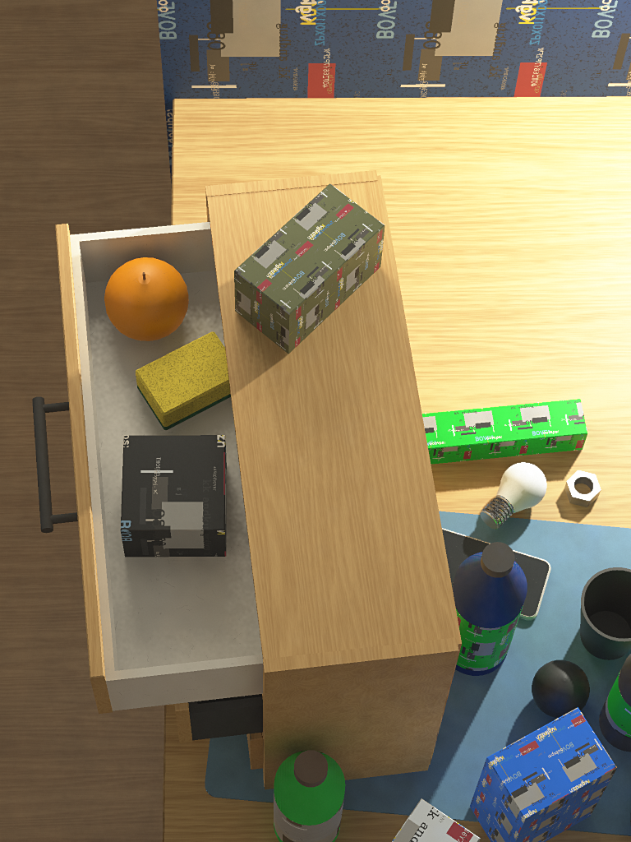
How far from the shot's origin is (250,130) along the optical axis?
2199mm

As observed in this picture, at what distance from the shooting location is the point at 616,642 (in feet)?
6.005

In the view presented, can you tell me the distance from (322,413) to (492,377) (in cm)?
45.0

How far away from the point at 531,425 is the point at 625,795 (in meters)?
0.397

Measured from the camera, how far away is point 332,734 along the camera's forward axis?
5.598 feet

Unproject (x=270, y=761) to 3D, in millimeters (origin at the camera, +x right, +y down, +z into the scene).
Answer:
(-42, 317, 1753)

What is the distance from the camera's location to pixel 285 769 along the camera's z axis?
1697mm

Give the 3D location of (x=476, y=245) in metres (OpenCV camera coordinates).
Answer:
(0.183, -0.199, 2.133)

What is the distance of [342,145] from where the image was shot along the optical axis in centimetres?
219.2

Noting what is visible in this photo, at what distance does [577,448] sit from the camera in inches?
79.20

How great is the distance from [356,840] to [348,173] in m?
0.640

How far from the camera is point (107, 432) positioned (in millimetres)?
1751

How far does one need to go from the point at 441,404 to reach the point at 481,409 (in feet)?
0.197

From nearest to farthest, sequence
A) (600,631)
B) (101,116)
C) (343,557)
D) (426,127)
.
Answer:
(343,557) < (600,631) < (426,127) < (101,116)

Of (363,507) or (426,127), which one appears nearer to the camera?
(363,507)

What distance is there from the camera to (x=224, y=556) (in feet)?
5.562
